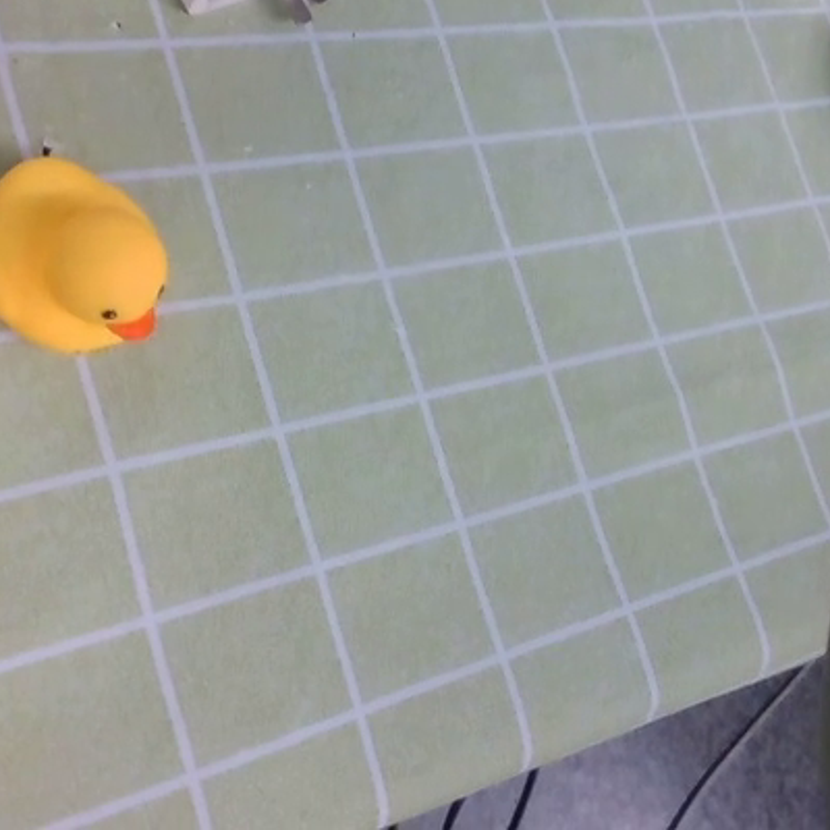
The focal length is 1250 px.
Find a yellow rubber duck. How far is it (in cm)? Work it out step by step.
Position in the image: (67, 264)
Opposite edges: (31, 341), (109, 185)
Span in the image = √((109 - 31)² + (341 - 185)²) = 174 px
Actual span ≈ 4.4 cm
Distance from the camera = focal length × actual span / span in the image = 1250 × 4.4 / 174 = 31.6 cm
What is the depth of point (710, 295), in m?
0.445
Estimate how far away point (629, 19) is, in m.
0.467
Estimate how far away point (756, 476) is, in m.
0.430
